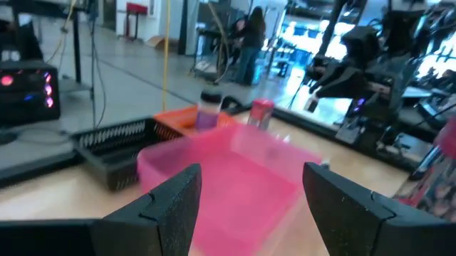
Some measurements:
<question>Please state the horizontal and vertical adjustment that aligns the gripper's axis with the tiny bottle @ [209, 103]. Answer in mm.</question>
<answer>53mm to the left, 53mm down</answer>
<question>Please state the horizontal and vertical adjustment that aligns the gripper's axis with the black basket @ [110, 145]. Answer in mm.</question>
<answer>215mm to the left, 101mm down</answer>
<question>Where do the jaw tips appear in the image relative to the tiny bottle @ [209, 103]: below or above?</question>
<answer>below</answer>
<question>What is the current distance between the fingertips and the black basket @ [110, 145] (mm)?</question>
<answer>352mm</answer>
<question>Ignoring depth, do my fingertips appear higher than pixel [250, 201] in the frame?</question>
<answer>yes</answer>
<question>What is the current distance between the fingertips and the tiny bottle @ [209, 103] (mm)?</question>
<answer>371mm</answer>
